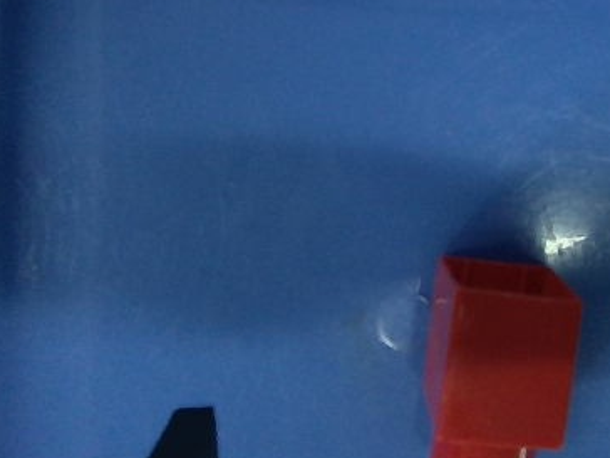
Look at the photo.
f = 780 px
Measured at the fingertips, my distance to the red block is 3 centimeters.
